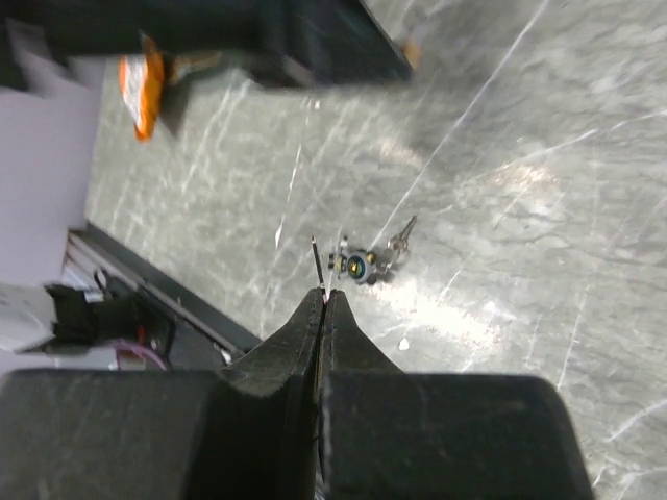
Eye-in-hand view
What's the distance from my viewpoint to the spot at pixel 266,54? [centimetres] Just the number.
23.8

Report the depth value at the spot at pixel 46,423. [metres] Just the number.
0.032

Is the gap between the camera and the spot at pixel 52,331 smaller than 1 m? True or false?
true

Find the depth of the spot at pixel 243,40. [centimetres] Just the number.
22.5

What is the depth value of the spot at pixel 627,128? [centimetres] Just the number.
25.3

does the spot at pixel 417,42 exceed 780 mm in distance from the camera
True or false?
false

